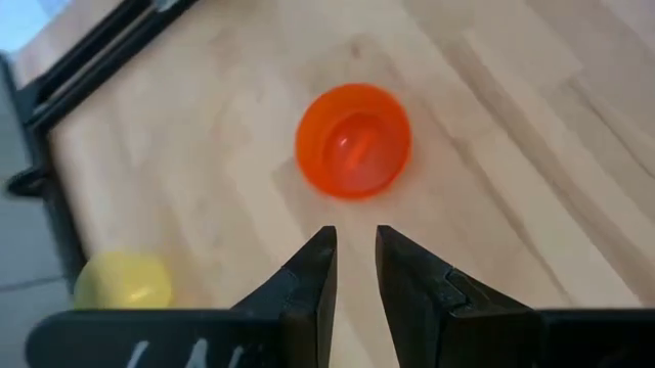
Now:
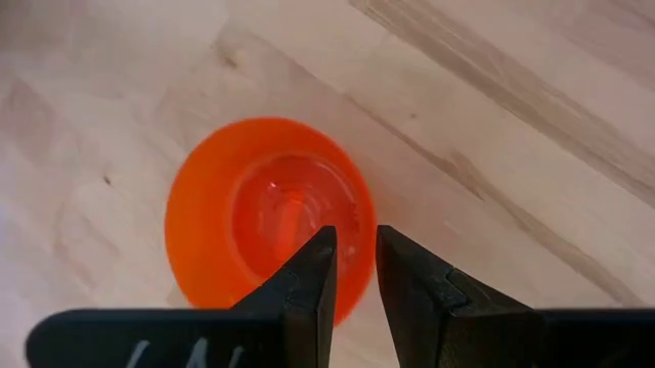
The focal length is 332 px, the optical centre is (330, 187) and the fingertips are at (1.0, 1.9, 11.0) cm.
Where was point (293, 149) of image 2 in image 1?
[374, 108]
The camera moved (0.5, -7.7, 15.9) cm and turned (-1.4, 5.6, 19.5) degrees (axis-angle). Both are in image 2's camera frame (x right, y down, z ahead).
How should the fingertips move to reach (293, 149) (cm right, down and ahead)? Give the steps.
Same point in image 1: (374, 108)
Lens distortion: small
With the camera's turn undone = (374, 108) rotated by (1.4, -5.6, -19.5) degrees = (312, 95)
Shift in y = 95 - 149 = -54 px
Pixels from centre = 95 - 187 = -92 px
Depth = (focal length · move down - pixels from centre · move ahead) / shift = (332 · (-7.7) - (-92) · 15.9) / (-54) = (-2556.4 - (-1462.8)) / (-54) = -1093.6 / (-54) = 20.3 cm
Right of the camera = (x - centre x) · depth / focal length = (293 - 330) · 20.3 / 332 = -2.3 cm
Down from the camera = (y - centre y) · depth / focal length = (149 - 187) · 20.3 / 332 = -2.3 cm
From the fingertips = (right, down, depth) - fingertips = (-2.3, -2.3, 20.3) - (1.0, 1.9, 11.0) = (-3.3, -4.2, 9.3) cm
Between the fingers? no
